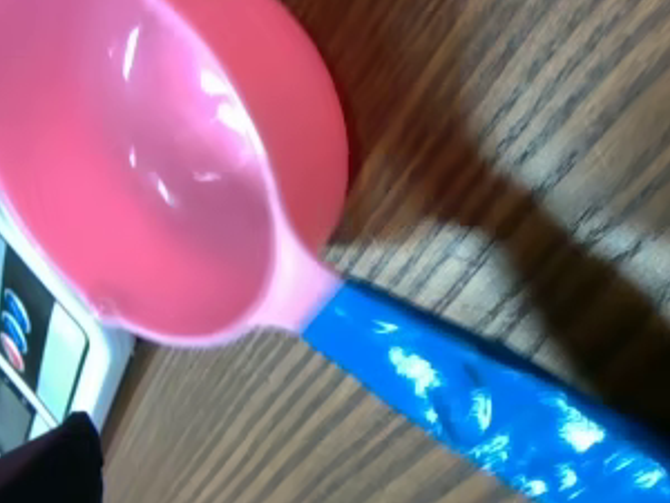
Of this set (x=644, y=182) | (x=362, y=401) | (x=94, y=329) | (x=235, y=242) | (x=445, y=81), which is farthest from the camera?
(x=94, y=329)

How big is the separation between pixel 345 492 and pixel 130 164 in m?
0.10

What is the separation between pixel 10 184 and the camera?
0.502 ft

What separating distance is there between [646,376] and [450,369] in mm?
31

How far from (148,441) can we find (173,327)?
5.41 inches

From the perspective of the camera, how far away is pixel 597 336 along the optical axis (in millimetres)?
114

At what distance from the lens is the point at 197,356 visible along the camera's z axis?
218mm

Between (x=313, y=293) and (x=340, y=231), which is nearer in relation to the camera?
(x=313, y=293)

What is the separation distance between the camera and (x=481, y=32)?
11.0cm

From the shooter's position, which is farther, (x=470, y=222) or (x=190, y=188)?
(x=190, y=188)

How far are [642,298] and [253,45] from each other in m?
0.07

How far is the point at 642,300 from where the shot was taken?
0.11 metres

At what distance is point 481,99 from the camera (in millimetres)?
114

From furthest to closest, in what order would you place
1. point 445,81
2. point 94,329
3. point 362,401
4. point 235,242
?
point 94,329, point 362,401, point 235,242, point 445,81

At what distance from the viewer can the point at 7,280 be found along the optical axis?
245mm

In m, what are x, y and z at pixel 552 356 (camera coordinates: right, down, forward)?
(0.038, 0.018, 0.123)

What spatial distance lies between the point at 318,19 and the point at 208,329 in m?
0.06

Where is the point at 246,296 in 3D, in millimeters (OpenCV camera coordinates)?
(-15, 8, 133)

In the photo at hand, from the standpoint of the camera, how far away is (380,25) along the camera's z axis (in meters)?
0.12

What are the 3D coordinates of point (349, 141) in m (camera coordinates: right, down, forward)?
(0.003, -0.021, 0.141)

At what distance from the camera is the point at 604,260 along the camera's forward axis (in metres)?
0.11

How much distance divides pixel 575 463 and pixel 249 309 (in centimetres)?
5.9

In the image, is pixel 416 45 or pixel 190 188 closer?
pixel 416 45
